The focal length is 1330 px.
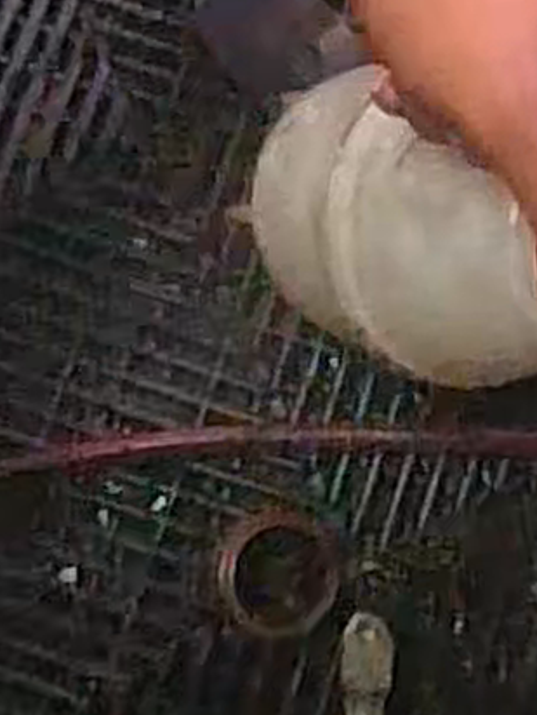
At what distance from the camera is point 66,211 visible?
58.7cm

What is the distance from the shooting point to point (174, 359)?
0.577 metres

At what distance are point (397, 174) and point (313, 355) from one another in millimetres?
176

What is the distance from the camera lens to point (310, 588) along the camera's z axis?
1.836 feet

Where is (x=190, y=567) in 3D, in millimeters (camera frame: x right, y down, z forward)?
(-32, 86, 565)

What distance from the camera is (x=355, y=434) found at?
21.99 inches

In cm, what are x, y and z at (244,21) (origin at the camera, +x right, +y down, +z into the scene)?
(-1.1, -15.1, 58.9)

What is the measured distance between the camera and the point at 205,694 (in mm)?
558

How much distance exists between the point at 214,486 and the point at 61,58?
201 millimetres

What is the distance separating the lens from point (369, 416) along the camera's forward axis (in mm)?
559

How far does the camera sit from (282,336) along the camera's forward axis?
57.4 centimetres

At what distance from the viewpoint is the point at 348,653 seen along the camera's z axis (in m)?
0.522

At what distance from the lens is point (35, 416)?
57.2 centimetres

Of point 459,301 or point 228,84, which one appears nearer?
point 459,301

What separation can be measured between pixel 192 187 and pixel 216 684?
0.209 metres

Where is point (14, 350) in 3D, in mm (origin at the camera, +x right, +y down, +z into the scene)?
(-108, -4, 579)

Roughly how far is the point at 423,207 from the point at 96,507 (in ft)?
0.759

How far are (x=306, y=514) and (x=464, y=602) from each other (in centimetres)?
7.5

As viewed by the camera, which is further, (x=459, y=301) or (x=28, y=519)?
(x=28, y=519)

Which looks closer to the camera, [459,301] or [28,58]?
[459,301]

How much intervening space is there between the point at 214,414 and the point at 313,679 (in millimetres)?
114
